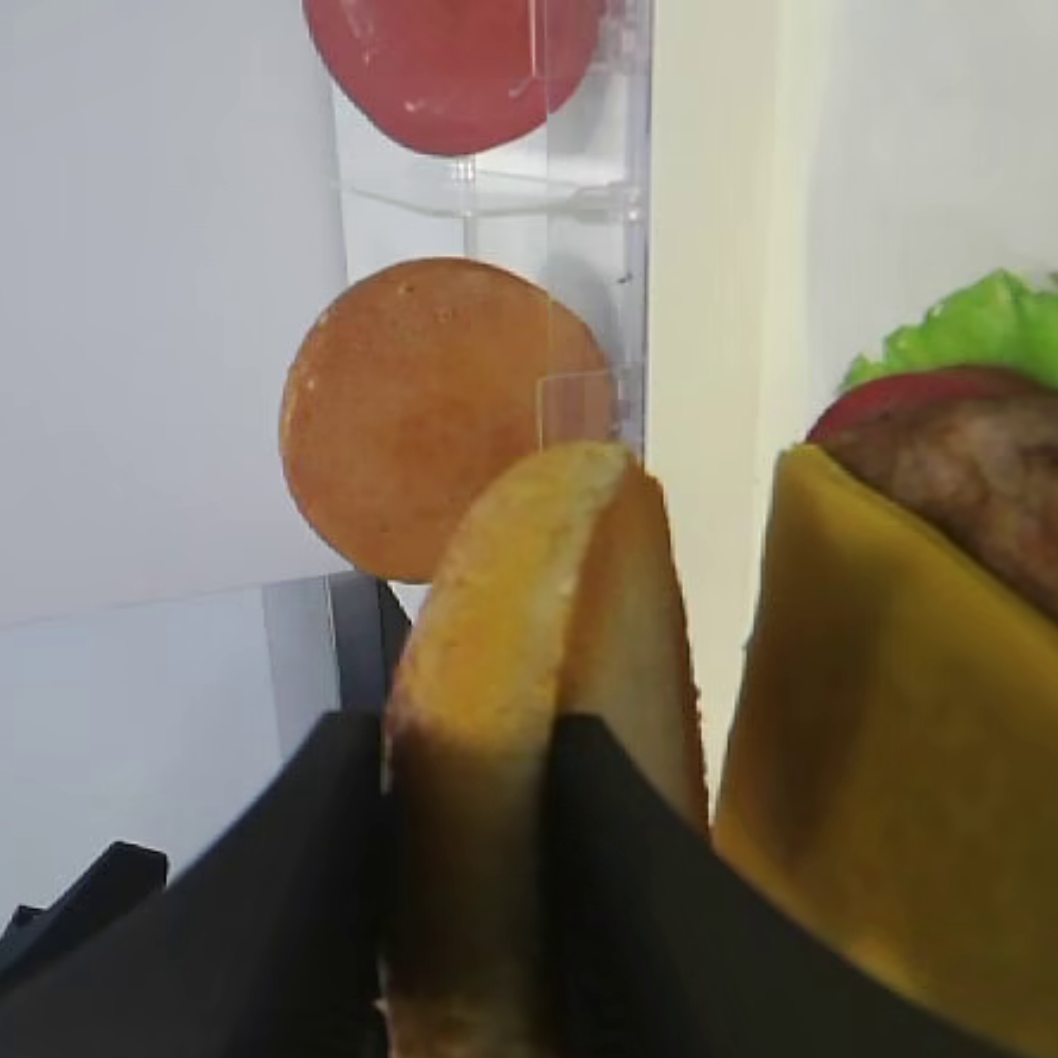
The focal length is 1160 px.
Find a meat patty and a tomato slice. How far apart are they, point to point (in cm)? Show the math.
Meat patty: pixel (1037, 486), depth ≈ 13.2 cm
Tomato slice: pixel (964, 381), depth ≈ 15.8 cm
Gap in the image plane ≈ 1.5 cm
Depth gap = 15.8 − 13.2 = 2.6 cm
Total distance = √(gap in the image plane² + depth gap²) = √(1.5² + 2.6²) = 3.0 cm
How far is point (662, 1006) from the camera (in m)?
0.067
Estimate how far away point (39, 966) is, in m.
0.393
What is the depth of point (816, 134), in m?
0.230
